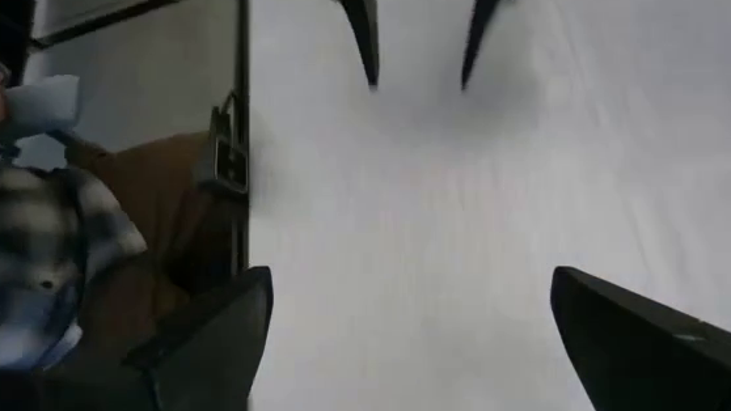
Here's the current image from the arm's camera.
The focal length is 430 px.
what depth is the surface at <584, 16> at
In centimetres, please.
around 35.6 cm
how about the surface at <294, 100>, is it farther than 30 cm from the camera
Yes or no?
yes
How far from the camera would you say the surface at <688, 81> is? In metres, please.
around 0.317 m
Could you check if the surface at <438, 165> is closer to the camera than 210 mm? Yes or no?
no
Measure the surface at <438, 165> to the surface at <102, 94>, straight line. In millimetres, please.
around 1861 mm
